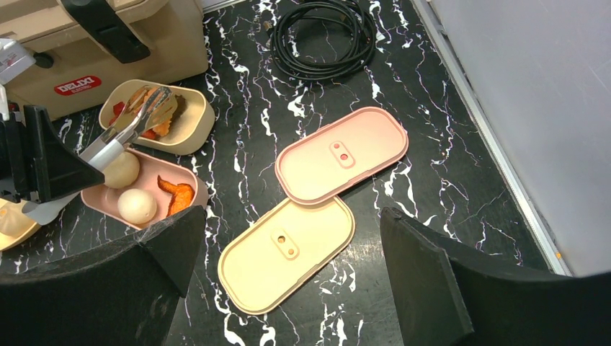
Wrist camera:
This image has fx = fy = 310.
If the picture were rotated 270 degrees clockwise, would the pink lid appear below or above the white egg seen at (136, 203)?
above
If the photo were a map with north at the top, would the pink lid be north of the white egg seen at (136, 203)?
yes
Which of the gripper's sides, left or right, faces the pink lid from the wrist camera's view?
right
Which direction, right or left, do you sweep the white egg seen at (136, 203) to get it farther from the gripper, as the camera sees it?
left
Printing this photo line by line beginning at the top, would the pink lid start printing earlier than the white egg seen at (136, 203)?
yes
